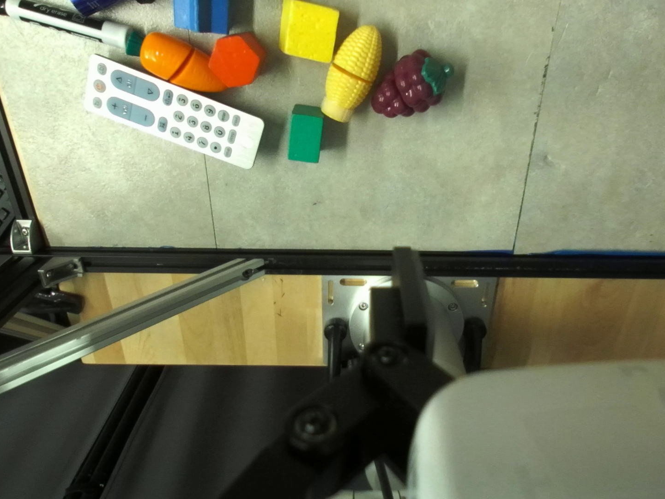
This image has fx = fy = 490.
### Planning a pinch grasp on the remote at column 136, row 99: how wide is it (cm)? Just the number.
4.7

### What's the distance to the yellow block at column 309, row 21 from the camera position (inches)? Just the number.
15.0

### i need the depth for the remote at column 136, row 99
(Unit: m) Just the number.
0.417

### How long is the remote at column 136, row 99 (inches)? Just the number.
5.9

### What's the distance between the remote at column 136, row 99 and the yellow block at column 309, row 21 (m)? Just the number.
0.161

